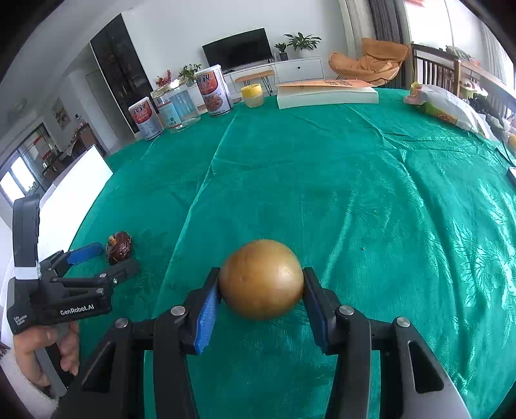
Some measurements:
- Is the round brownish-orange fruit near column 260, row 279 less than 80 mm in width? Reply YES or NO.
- YES
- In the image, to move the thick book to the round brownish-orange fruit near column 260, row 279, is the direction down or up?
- Down
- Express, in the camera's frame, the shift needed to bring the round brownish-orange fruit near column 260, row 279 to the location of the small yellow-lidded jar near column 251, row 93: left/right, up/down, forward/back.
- Left: 20 mm, up: 302 mm and forward: 274 mm
